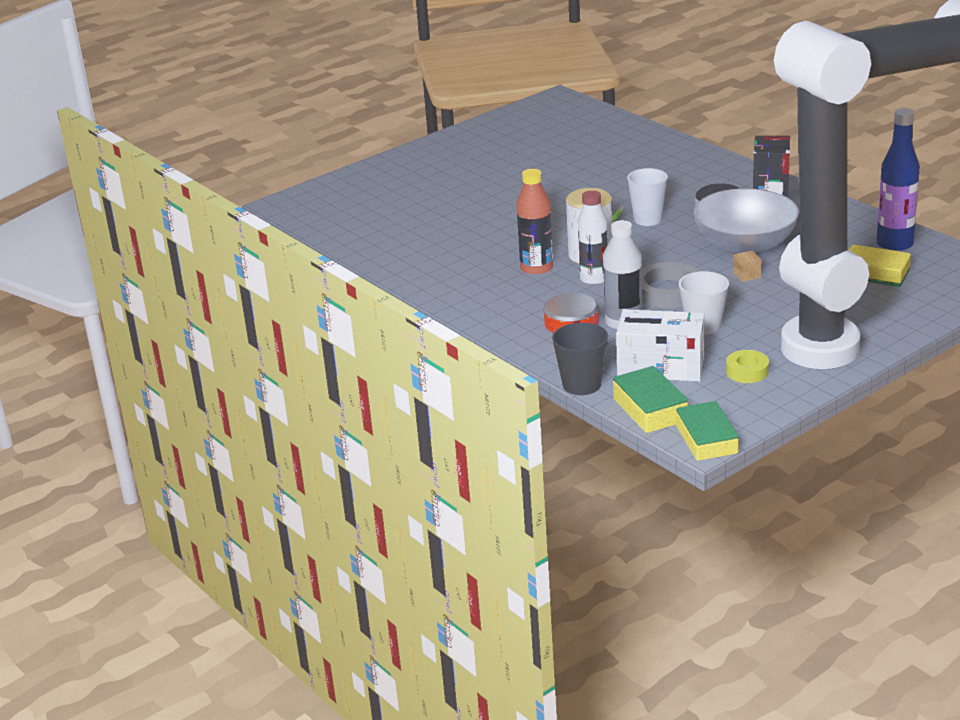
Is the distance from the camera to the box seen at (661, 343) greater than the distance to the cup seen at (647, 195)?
no
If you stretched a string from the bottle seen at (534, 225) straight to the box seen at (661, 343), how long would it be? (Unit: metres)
0.38 m
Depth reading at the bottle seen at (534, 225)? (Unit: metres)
2.66 m
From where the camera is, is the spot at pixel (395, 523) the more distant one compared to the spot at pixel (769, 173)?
no
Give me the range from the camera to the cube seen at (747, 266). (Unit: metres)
2.63 m
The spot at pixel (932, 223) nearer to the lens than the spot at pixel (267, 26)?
yes
